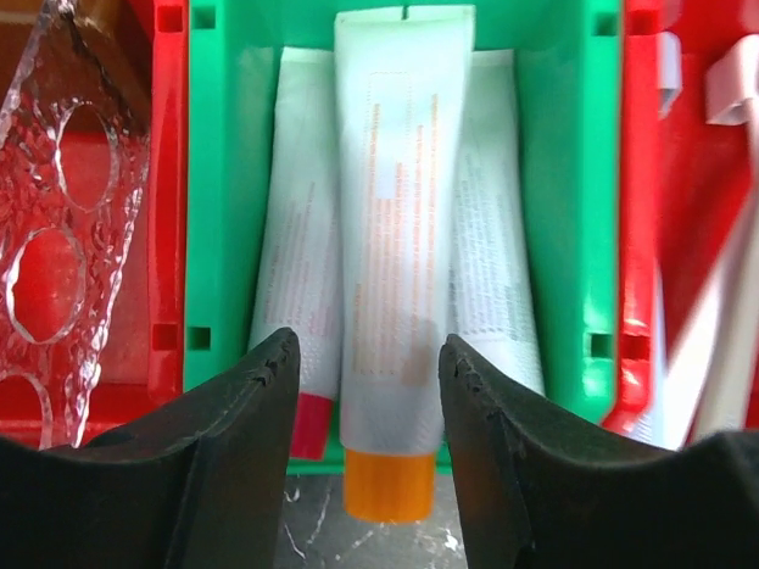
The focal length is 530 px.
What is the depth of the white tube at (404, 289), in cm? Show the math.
True size ≈ 14.2 cm
Opposite edges: (404, 20), (404, 455)
Size in the image = 455 − 20 = 435 px
Depth = focal length × true size / size in the image = 530 × 14.2 / 435 = 17.3 cm
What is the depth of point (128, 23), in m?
0.17
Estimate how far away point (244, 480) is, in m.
0.09
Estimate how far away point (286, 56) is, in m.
0.21
